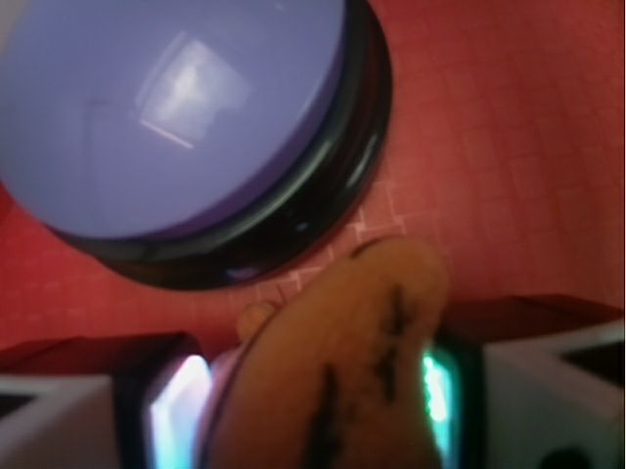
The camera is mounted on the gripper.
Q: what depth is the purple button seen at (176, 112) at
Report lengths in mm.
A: 46
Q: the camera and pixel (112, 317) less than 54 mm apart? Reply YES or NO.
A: NO
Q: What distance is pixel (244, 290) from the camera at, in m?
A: 0.08
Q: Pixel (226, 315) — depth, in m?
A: 0.08
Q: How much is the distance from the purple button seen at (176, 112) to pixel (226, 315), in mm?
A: 48
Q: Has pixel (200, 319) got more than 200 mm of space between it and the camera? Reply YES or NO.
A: NO
